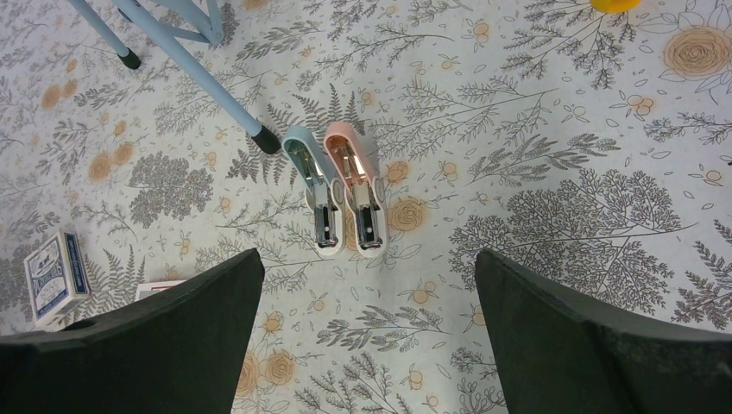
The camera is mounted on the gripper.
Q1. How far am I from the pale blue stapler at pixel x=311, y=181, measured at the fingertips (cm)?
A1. 18.4

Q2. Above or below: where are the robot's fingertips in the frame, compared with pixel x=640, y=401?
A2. above

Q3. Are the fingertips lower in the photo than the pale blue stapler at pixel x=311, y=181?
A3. yes

